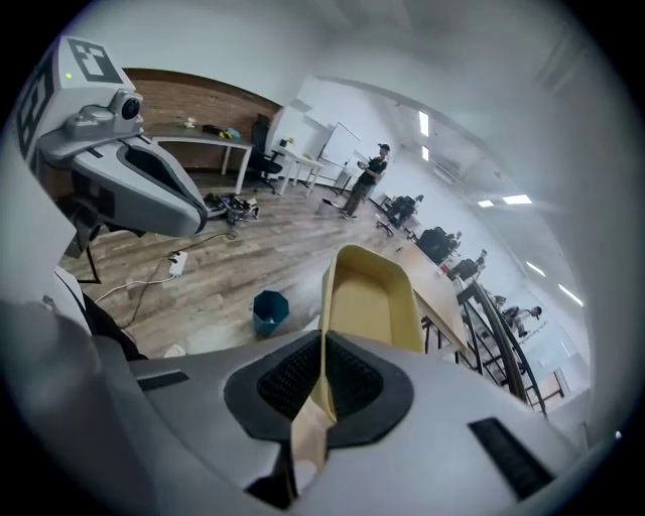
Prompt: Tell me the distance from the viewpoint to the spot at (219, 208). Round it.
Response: Approximately 1.44 m.

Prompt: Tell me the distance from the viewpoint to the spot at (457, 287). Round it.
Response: Approximately 2.11 m.

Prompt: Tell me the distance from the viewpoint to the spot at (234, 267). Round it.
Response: Approximately 1.22 m.

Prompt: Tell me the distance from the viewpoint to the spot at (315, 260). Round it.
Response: Approximately 1.85 m.

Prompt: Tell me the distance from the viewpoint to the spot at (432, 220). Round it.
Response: Approximately 5.26 m.

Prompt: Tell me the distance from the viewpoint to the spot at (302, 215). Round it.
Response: Approximately 2.54 m.

